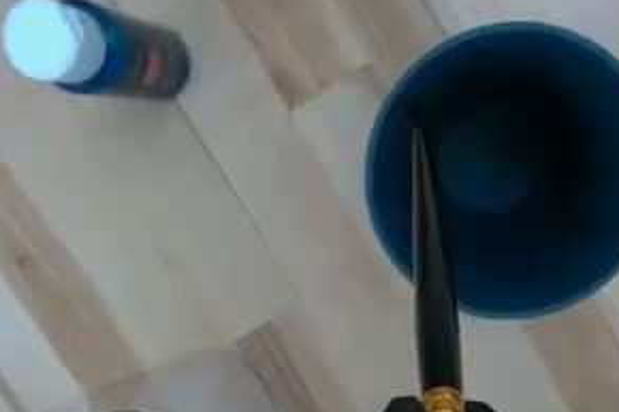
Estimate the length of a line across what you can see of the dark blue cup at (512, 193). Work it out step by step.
True size ≈ 8.4 cm
Endpoints: (512, 24), (512, 317)
Size in the image = 317 − 24 = 293 px
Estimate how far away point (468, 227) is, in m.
0.298
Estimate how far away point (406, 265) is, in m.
0.212
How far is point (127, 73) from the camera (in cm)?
26.3
